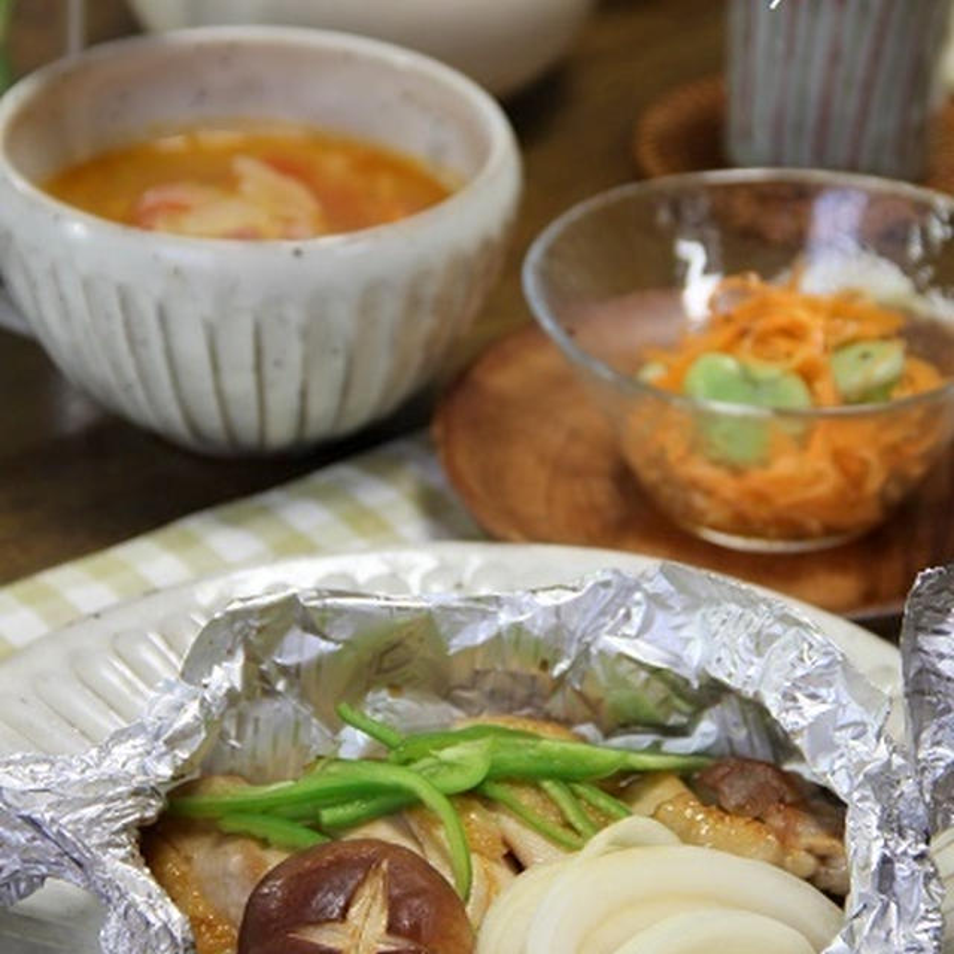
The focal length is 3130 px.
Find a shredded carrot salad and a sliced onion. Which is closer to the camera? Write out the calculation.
Shredded carrot salad: pixel (793, 334), depth ~ 78.0 cm
Sliced onion: pixel (673, 878), depth ~ 59.9 cm
Comparison: 59.9 < 78.0
Closer: sliced onion
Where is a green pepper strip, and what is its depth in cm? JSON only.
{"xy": [552, 756], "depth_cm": 63.1}
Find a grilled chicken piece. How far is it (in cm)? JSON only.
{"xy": [753, 819], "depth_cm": 62.3}
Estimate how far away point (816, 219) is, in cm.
84.2
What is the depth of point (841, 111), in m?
0.943
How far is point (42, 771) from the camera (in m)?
0.607
